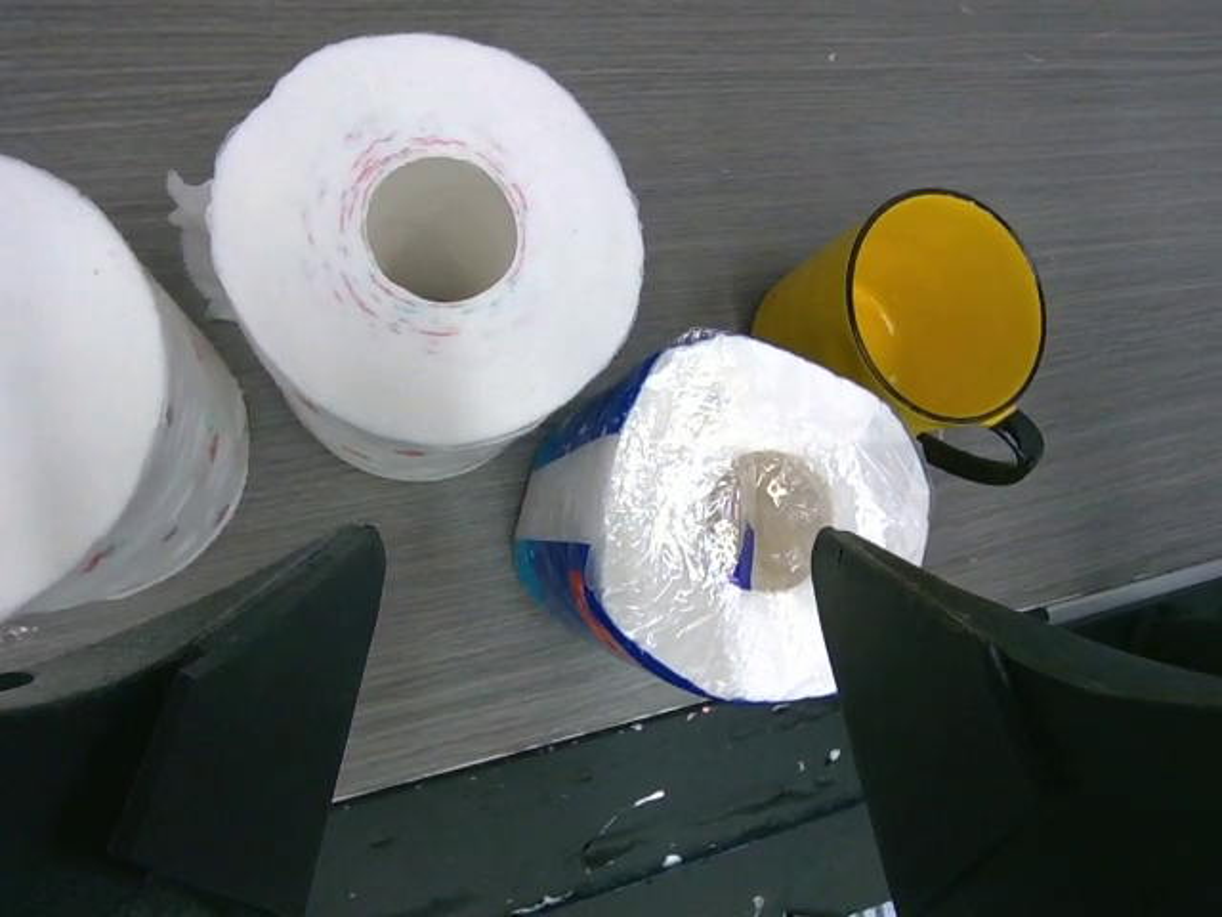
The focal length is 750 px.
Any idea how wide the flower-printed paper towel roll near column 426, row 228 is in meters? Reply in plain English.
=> Somewhere near 0.106 meters.
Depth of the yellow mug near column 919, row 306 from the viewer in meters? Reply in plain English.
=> Depth: 0.333 meters.
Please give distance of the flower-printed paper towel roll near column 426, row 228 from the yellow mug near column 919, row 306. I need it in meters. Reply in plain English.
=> Roughly 0.233 meters.
